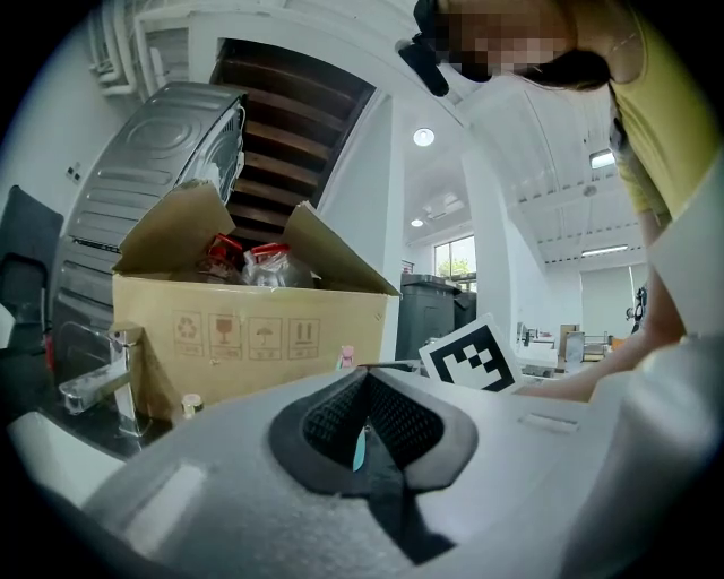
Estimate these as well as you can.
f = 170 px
Question: Give the depth of the surface at x=465, y=303 relative to the camera.
A: 473.5 cm
B: 65.9 cm
C: 127.2 cm
D: 245.4 cm
Answer: C: 127.2 cm

Question: How far does the surface at x=451, y=253 lie from the point of view of this shot?
A: 854.8 cm
B: 547.4 cm
Answer: B: 547.4 cm

Question: Find the distance between the surface at x=428, y=204 and the camera.
A: 456.1 cm
B: 814.4 cm
Answer: A: 456.1 cm

Question: Work out how far the surface at x=309, y=212 is from the camera's viewpoint.
A: 104.2 cm
B: 50.6 cm
C: 24.6 cm
D: 214.5 cm
Answer: C: 24.6 cm

Question: which of the surface at x=248, y=299 and the surface at x=494, y=382 does the camera see from farther away
A: the surface at x=248, y=299
B: the surface at x=494, y=382
Answer: A: the surface at x=248, y=299

Question: Compute the depth of the surface at x=285, y=325 in camera coordinates.
A: 40.0 cm
B: 24.6 cm
Answer: B: 24.6 cm

